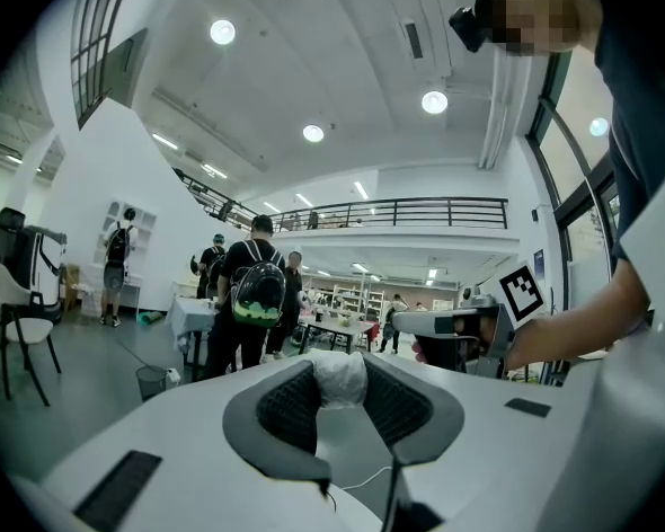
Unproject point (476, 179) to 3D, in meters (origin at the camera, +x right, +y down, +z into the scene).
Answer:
(4.503, -2.778, 4.071)

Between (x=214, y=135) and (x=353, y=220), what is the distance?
6.742m

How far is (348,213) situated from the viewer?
5696mm

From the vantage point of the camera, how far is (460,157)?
4257mm

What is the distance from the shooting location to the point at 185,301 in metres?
1.616

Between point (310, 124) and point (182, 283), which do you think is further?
point (310, 124)

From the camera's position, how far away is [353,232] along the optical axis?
496.2 cm

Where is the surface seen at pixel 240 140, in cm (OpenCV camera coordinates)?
(-392.2, -532.8, 585.7)

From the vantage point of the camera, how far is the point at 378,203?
17.297ft

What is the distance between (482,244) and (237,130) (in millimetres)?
9206

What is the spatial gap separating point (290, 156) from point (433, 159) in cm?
577.6

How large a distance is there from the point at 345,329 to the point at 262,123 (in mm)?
7408

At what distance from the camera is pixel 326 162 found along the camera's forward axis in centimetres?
643.5

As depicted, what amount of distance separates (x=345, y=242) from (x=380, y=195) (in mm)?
2151

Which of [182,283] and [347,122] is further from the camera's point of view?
[347,122]

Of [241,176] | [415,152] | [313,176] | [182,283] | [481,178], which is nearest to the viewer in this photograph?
[182,283]

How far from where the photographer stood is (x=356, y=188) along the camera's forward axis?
24.844 feet

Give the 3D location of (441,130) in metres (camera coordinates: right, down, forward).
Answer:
(3.641, -4.684, 4.297)

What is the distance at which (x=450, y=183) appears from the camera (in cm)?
446.0

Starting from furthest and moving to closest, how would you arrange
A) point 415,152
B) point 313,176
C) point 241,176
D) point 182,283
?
point 241,176 > point 313,176 > point 415,152 > point 182,283

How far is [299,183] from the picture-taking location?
23.548 ft

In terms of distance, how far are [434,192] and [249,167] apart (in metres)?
8.275

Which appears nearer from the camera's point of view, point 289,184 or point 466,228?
point 466,228
